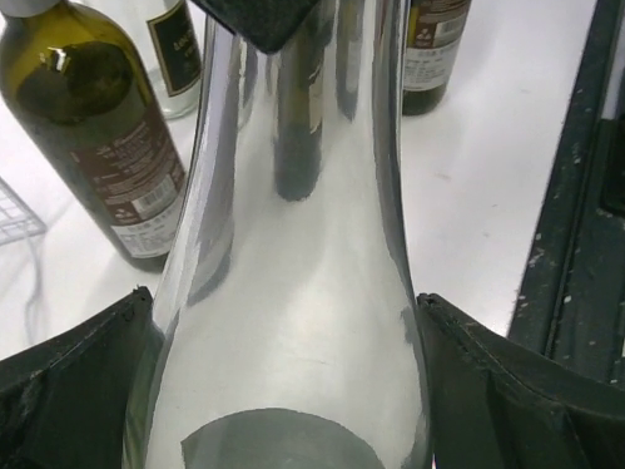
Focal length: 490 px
1. What's the depth of the surface at (536, 80) in this frame, in cm?
approx. 50.9 cm
2. How far away does the surface at (119, 206) sit from the point where this was shot, in cm?
approx. 31.0 cm
3. So how far away from us is the surface at (534, 70) in this picture, in cm?
approx. 51.7 cm
